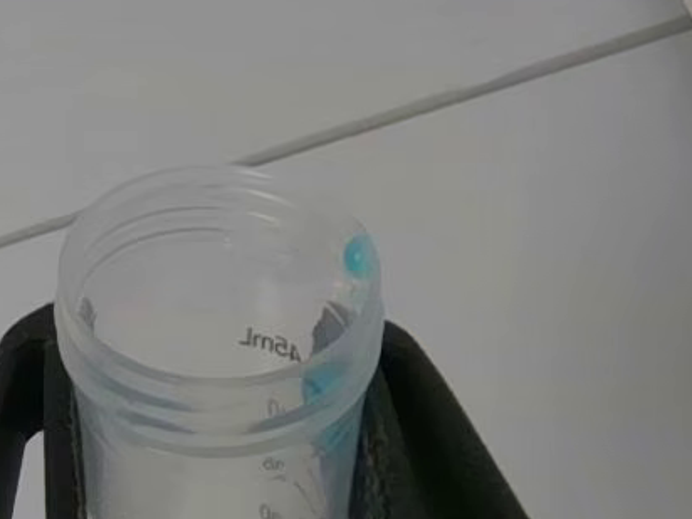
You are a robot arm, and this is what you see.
**whether the emptied test tube at (219,457) is farther from the viewer than point (76,188)
(Y/N)**
N

**From where this photo was taken, how far away is point (533,318) (mm)?**
Approx. 375 millimeters

**I'm trying to figure out if point (583,477) or point (365,185) is closer to the camera. Which?**
Point (583,477)

**Depth to point (571,395), please. In mm, please.**
Approx. 362 millimeters

